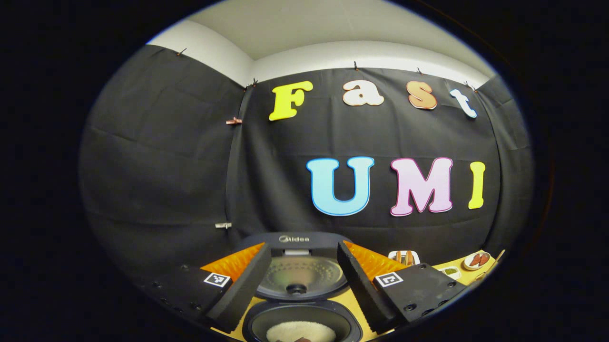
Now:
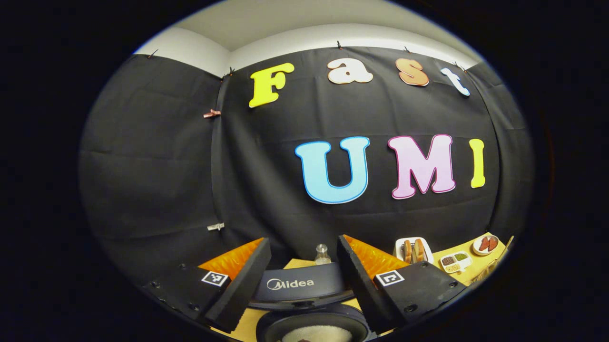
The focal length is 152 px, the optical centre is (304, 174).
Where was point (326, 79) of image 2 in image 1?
[340, 100]
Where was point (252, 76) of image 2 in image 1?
[274, 90]
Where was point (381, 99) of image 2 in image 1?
[389, 122]
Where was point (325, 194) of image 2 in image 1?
[329, 207]
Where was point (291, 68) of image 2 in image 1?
[310, 87]
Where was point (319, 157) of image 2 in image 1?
[327, 173]
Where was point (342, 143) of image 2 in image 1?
[349, 162]
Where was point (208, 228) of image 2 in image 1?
[216, 225]
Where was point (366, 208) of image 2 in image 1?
[365, 222]
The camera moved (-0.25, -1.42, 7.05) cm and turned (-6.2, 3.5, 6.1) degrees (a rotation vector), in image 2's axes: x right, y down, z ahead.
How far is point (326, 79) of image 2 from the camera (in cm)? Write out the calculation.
Same point in image 1: (340, 100)
Lens distortion: too large to triangulate
Depth ≈ 67.5 cm
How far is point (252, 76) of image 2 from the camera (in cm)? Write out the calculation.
Same point in image 1: (274, 90)
Lens distortion: too large to triangulate
Depth ≈ 79.5 cm
